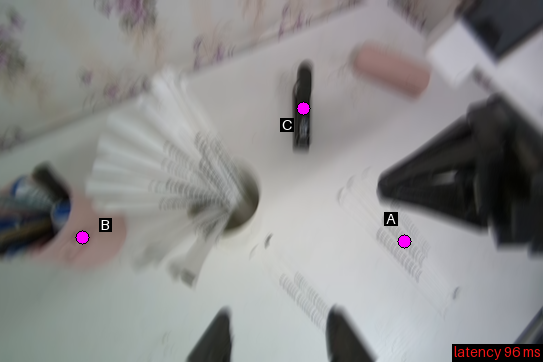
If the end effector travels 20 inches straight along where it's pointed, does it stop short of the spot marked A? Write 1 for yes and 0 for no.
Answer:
0
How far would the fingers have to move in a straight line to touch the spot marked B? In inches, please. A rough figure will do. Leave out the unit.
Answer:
12
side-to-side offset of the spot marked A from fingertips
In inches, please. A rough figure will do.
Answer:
right by 8
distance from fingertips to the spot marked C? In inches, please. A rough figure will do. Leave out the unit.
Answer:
15
